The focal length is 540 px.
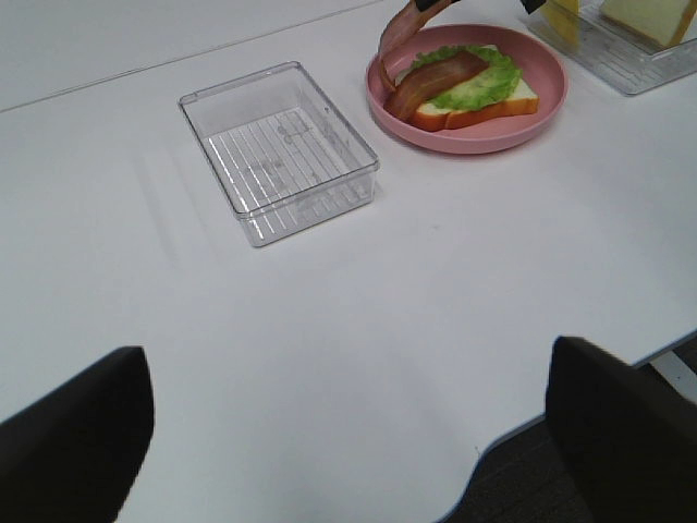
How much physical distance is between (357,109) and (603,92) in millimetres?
267

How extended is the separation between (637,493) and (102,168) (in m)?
0.56

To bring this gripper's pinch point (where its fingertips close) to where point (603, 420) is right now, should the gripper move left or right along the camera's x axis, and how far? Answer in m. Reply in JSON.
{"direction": "right", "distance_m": 0.047}

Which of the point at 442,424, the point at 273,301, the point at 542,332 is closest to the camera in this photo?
the point at 442,424

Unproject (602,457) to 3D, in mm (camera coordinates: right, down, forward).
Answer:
(47, 40, 100)

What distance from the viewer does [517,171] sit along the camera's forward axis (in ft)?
1.69

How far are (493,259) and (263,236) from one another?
0.20 metres

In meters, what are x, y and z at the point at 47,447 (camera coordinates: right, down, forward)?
(-0.045, 0.031, 0.081)

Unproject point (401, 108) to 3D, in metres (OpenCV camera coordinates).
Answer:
(0.056, -0.133, 0.552)

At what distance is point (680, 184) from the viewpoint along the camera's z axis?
1.617 ft

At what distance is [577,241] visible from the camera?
17.95 inches

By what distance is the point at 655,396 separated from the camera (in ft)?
0.30

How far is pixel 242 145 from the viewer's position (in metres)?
0.56

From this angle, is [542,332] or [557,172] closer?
[542,332]

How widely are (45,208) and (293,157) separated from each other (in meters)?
0.24

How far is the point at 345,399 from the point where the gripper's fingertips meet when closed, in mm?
268

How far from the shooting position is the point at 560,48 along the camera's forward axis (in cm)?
64.4

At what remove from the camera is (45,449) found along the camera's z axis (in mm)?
81

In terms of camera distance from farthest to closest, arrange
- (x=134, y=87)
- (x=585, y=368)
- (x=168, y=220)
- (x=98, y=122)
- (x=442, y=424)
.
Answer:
(x=134, y=87) → (x=98, y=122) → (x=168, y=220) → (x=442, y=424) → (x=585, y=368)

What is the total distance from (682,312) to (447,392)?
0.19m

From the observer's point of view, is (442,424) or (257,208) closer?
(442,424)

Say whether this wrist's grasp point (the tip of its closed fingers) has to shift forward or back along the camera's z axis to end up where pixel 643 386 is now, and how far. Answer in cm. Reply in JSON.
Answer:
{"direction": "back", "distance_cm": 2.6}

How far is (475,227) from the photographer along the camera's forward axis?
1.551ft

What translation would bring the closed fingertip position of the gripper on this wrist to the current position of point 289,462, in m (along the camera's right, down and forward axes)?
(-0.037, 0.114, 0.230)

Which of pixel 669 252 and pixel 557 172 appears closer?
pixel 669 252

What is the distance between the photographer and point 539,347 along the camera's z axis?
394 millimetres

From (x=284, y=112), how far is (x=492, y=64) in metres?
0.23
